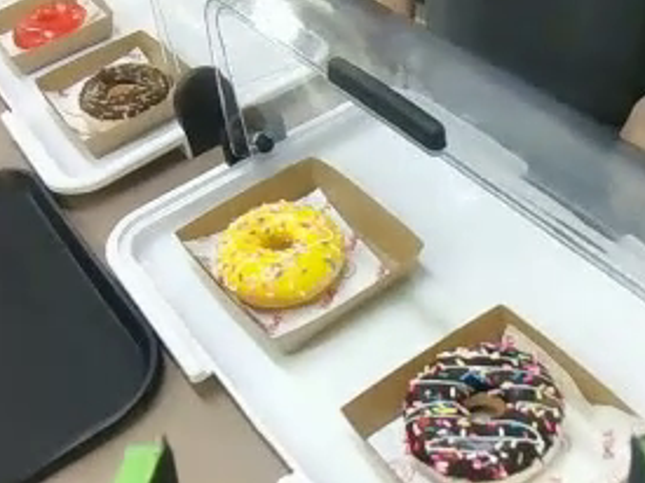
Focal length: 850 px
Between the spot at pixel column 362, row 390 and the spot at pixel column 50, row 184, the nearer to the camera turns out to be the spot at pixel column 362, row 390.
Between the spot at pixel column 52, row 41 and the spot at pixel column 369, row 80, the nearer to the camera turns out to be the spot at pixel column 369, row 80.
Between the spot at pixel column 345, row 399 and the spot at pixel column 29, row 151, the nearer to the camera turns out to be the spot at pixel column 345, row 399.
